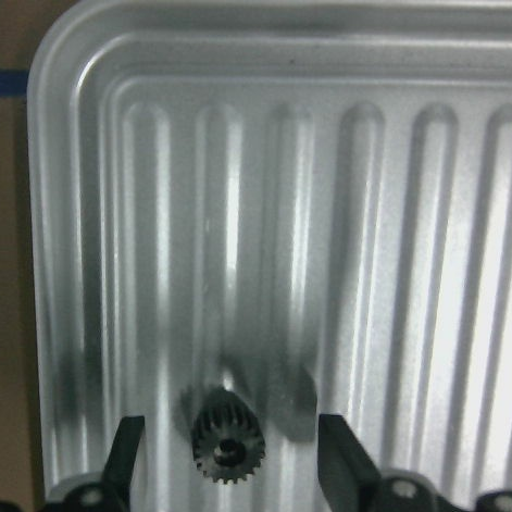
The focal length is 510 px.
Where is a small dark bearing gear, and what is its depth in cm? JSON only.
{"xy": [228, 445], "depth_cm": 15.5}
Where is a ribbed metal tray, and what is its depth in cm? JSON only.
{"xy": [286, 190], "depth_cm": 14.8}
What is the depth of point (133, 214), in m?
0.150
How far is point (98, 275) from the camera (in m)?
0.154
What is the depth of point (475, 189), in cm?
14.7
